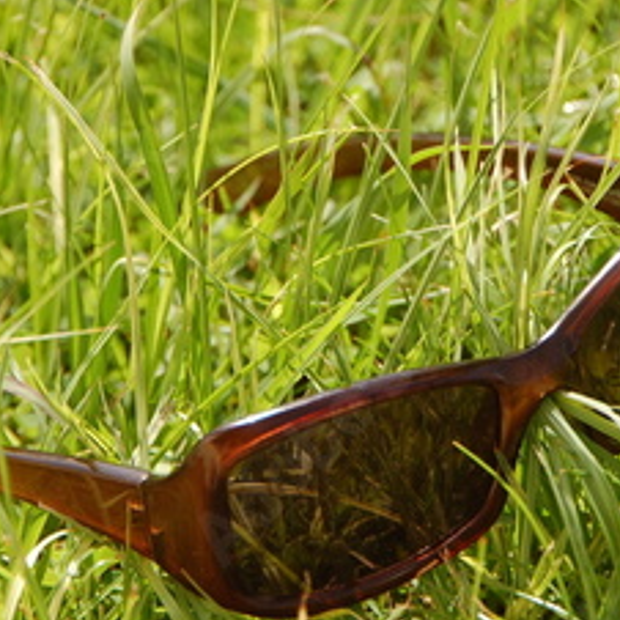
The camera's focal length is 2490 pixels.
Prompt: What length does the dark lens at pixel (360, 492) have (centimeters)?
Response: 5.3 cm

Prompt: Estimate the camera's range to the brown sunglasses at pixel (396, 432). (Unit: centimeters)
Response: 44.3 cm

